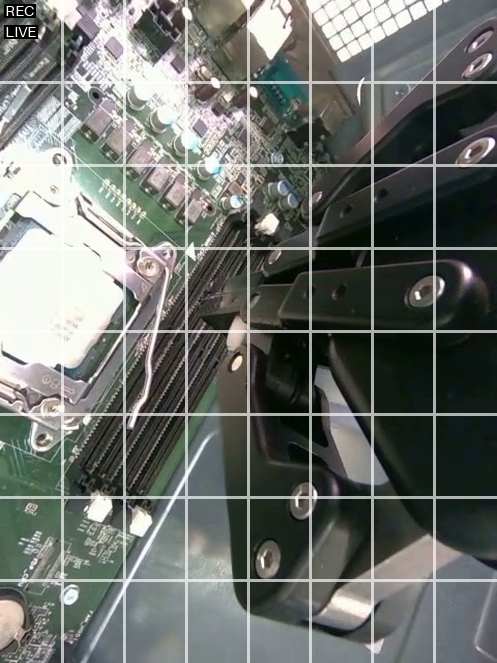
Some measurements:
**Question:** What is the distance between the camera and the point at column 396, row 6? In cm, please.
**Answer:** That's 16.2 centimetres.

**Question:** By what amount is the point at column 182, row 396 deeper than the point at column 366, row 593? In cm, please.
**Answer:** About 12.8 centimetres further away.

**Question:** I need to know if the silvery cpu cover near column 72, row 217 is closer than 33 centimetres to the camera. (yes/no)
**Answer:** yes

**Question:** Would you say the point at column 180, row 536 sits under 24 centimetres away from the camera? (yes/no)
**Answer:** yes

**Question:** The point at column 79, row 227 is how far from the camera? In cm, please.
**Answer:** Depth: 15.8 centimetres.

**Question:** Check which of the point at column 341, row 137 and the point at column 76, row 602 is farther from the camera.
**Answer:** I think the point at column 341, row 137.

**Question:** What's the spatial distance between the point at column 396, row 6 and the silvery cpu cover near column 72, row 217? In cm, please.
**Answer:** 15.3 centimetres

